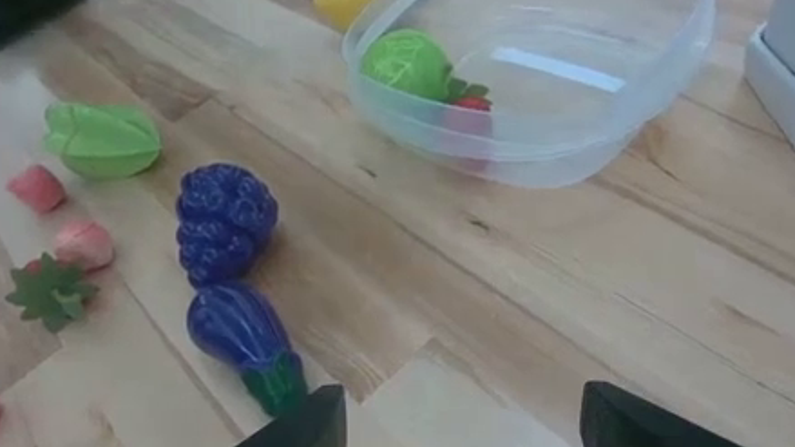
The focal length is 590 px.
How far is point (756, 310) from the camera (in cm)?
23.4
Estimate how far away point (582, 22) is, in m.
0.36
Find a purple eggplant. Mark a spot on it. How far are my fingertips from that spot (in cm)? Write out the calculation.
Where the fingertips would meet: at (466, 403), depth: about 10.9 cm
Purple eggplant: at (232, 319), depth: about 25.2 cm
Ahead = object depth - fingertip depth = 25.2 - 10.9 = 14.3 cm
Right of the fingertips: about -8.6 cm
Down from the fingertips: about -1.2 cm
Straight-line distance = sqrt(ahead^2 + right^2 + down^2) = sqrt(14.3^2 + (-8.6)^2 + (-1.2)^2) = 16.7 cm
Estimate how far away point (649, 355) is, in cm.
23.3
